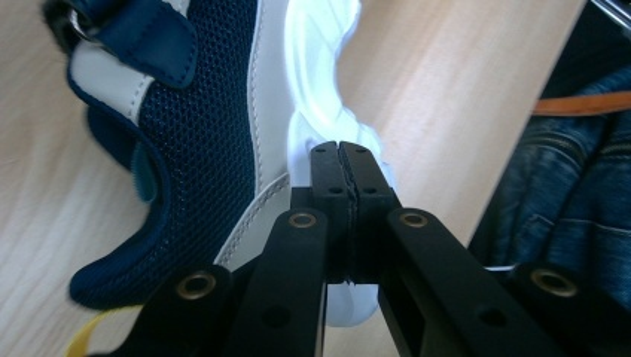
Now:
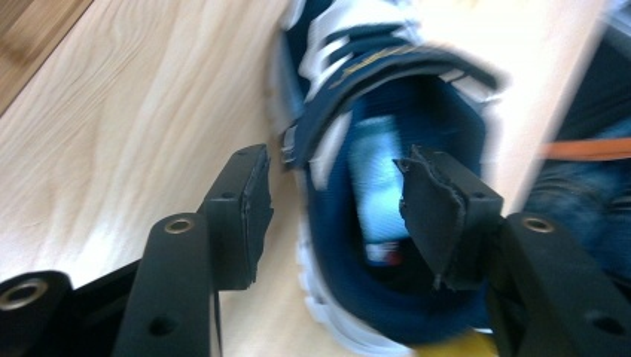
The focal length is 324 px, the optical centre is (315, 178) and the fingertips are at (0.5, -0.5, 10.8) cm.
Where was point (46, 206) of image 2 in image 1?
[24, 143]
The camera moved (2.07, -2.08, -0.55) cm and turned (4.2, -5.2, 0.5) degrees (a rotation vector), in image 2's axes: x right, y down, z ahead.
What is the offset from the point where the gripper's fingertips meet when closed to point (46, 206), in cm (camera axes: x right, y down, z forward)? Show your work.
Same point in image 1: (24, 143)
Lens distortion: small
Corrected for the turn = (24, 143) rotated by (-4.2, 5.2, -0.5) degrees = (74, 171)
Parallax in y = 171 − 206 = -35 px
Pixels from centre = 171 − 178 = -7 px
Depth = (focal length × move down − pixels from centre × move ahead) / parallax = (324 × (-2.08) − (-7) × (-0.55)) / (-35) = (-673.92 − 3.85) / (-35) = -677.77 / (-35) = 19.4 cm
Right of the camera ≈ -16.3 cm
Down from the camera ≈ 1.7 cm
From the fingertips = (right, down, depth) − fingertips = (-16.3, 1.7, 19.4) − (0.5, -0.5, 10.8) = (-16.8, 2.2, 8.6) cm
Between the fingers? no
